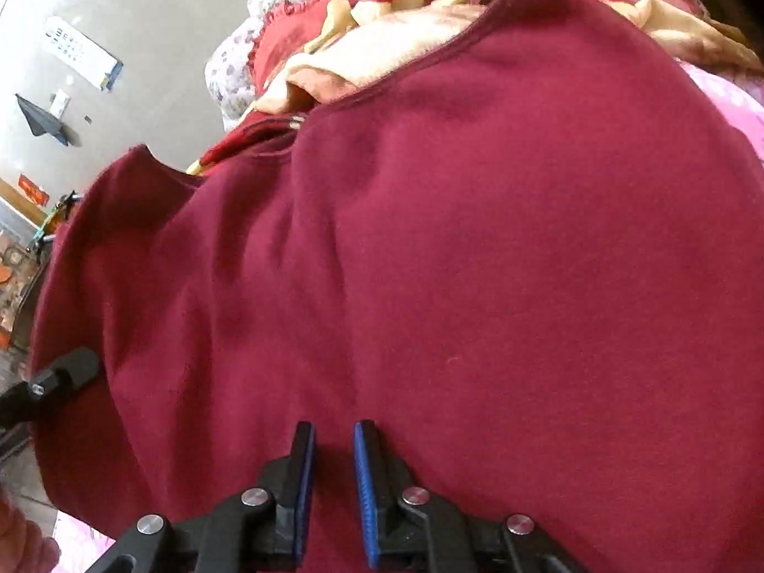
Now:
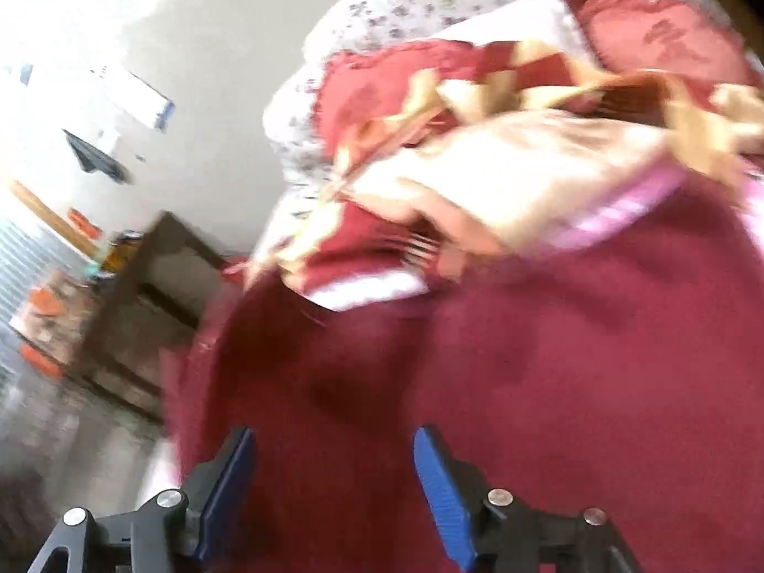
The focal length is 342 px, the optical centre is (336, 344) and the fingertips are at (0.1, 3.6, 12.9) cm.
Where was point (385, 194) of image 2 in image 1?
[279, 93]
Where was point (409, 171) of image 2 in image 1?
[294, 62]
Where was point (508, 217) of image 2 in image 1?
[367, 71]
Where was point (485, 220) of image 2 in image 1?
[347, 77]
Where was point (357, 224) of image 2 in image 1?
[251, 121]
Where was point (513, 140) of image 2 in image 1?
[393, 21]
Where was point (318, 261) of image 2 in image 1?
[213, 159]
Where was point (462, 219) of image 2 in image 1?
[328, 81]
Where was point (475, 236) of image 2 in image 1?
[336, 91]
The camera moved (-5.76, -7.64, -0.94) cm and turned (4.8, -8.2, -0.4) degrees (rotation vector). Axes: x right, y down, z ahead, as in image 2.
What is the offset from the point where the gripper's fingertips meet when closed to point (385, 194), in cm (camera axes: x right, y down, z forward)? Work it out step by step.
In image 1: (279, 93)
Lens distortion: too large to triangulate
Estimated depth ≈ 29.4 cm
Right of the camera ≈ 4.5 cm
Down from the camera ≈ -14.0 cm
From the fingertips = (right, down, depth) - fingertips = (4.5, -14.0, 29.4) - (0.1, 3.6, 12.9) = (4.4, -17.6, 16.5) cm
Between the fingers? no
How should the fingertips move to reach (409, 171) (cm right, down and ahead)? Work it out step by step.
In image 1: (294, 62)
Lens distortion: too large to triangulate
Estimated depth ≈ 24.0 cm
Right of the camera ≈ 5.7 cm
Down from the camera ≈ -13.7 cm
From the fingertips = (right, down, depth) - fingertips = (5.7, -13.7, 24.0) - (0.1, 3.6, 12.9) = (5.6, -17.3, 11.1) cm
Between the fingers? no
